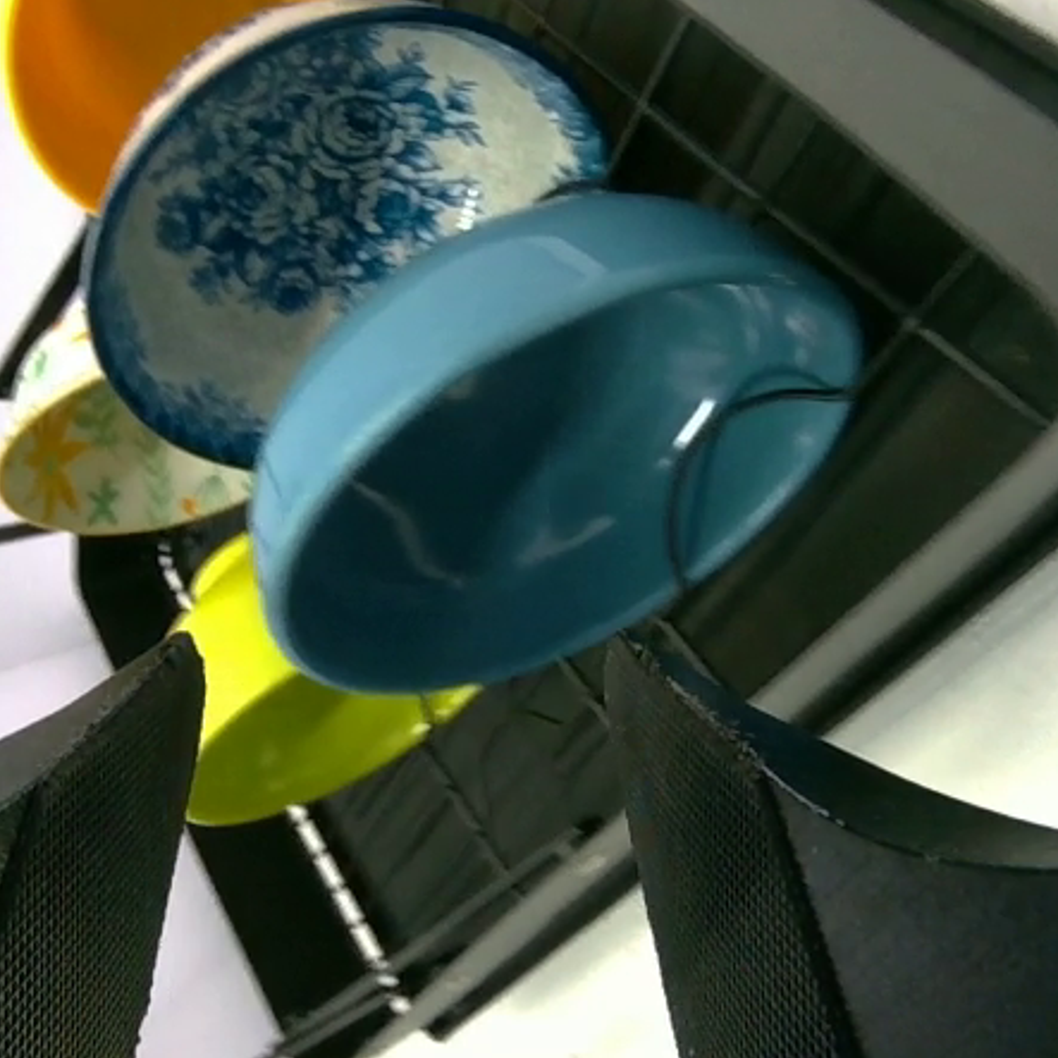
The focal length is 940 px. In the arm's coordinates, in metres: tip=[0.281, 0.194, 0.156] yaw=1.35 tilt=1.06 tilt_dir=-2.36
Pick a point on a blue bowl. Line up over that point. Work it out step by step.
Blue bowl: at (552, 431)
Going straight down, the gripper lands at: (842, 497)
Gap right in the picture ≈ -0.045 m
Gap up in the picture ≈ 0.012 m
Picture right, in the arm's axes = (cos(yaw), sin(yaw)) = (cos(1.35), sin(1.35)) = (0.219, 0.976)
Picture up, in the arm's axes = (-sin(yaw), cos(yaw)) = (-0.976, 0.219)
Move = gap right × picture right + gap up × picture up = -0.045 × (0.219, 0.976) + 0.012 × (-0.976, 0.219) = (-0.022, -0.041) m
New position = tip + move = (0.281, 0.194) + (-0.022, -0.041) = (0.259, 0.153) m
Distance to move = √((-0.022)² + (-0.041)²) = 0.047 m
Already lined up (within 0.02 m)? 0.047 ≥ 0.02, so no
